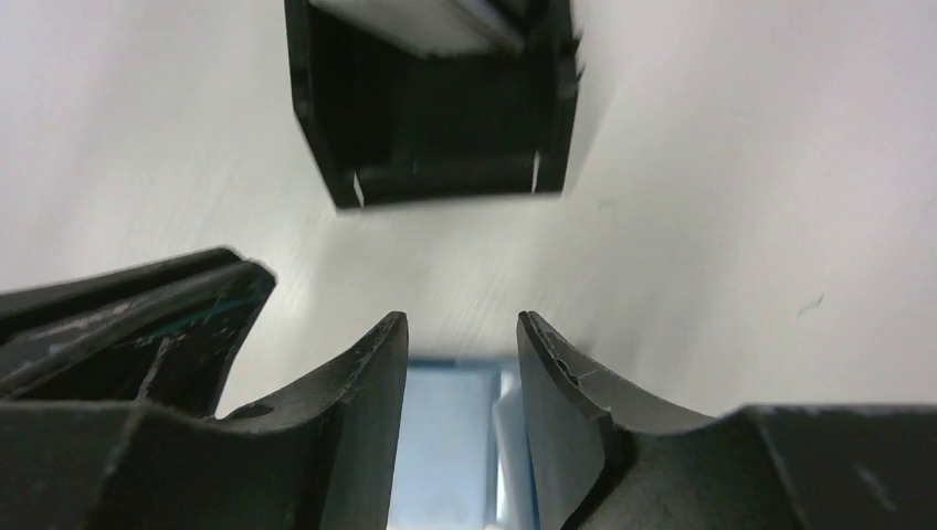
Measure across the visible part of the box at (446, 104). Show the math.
Physical size ≈ 11.9 cm
Opposite edges: (294, 104), (575, 104)
Size in the image = 575 − 294 = 281 px
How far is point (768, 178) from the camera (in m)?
0.277
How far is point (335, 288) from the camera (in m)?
0.283
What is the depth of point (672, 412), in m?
0.074
